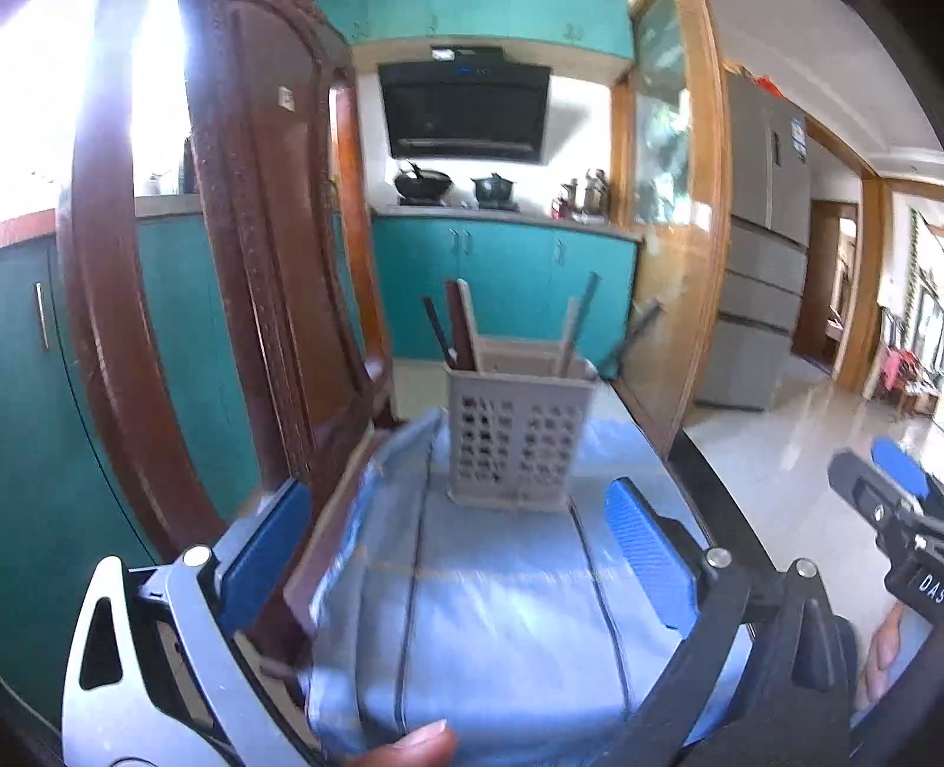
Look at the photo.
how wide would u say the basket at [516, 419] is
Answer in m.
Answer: ~0.127 m
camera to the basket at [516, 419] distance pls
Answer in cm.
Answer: ~33.1 cm
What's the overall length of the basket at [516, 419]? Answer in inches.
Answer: ~7.1 in
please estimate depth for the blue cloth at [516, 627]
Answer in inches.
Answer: ~9.3 in
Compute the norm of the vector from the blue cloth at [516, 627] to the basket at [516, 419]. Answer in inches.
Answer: ~7.3 in
